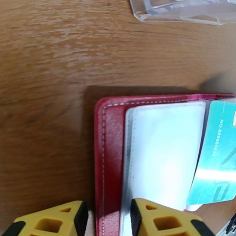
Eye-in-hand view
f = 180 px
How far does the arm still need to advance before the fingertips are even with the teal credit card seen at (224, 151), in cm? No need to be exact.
2 cm.
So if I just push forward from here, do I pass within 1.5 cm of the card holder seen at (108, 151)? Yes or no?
No.
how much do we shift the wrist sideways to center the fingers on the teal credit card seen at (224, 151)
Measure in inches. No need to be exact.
Close to 3 in to the right.
